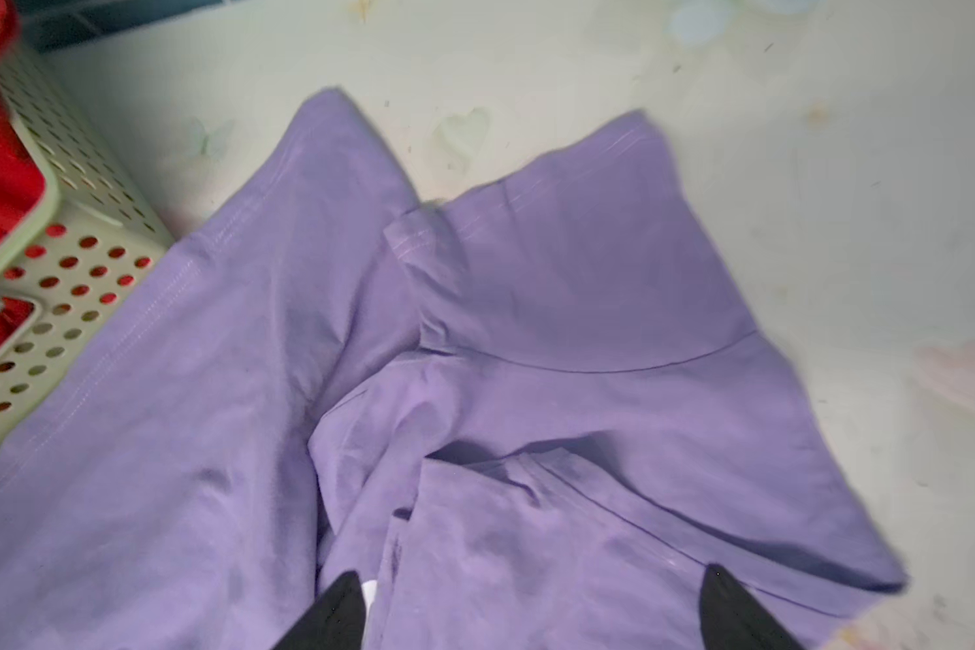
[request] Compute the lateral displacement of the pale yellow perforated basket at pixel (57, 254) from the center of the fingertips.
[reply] Left by 25 cm.
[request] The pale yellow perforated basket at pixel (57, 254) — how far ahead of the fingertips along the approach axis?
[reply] About 17 cm.
